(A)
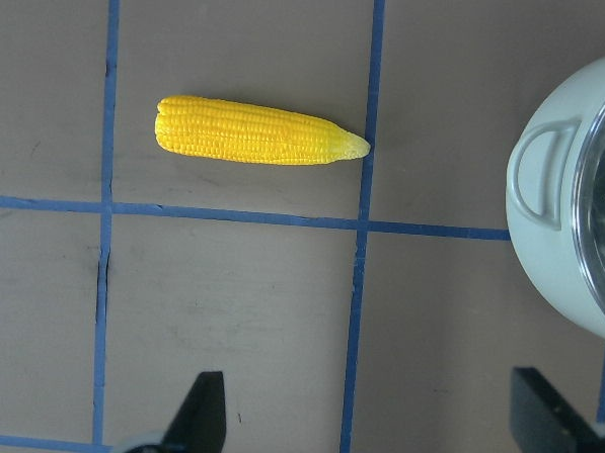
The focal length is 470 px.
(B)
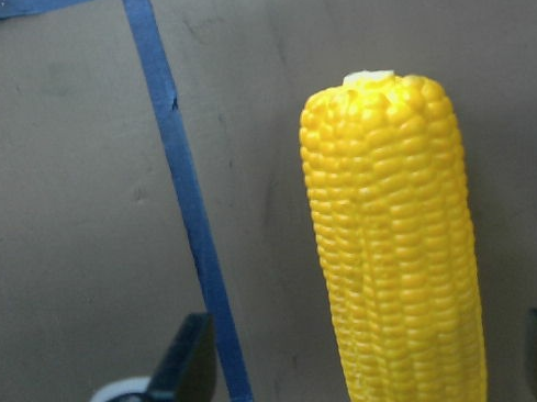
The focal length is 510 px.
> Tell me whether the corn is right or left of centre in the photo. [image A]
Left.
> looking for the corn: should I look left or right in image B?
Right.
